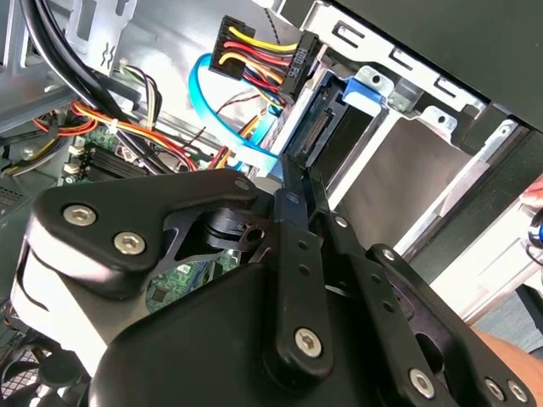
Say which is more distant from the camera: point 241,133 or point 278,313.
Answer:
point 241,133
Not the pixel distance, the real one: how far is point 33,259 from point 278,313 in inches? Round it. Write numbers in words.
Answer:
two inches
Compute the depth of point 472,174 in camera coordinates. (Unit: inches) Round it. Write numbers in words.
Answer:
six inches
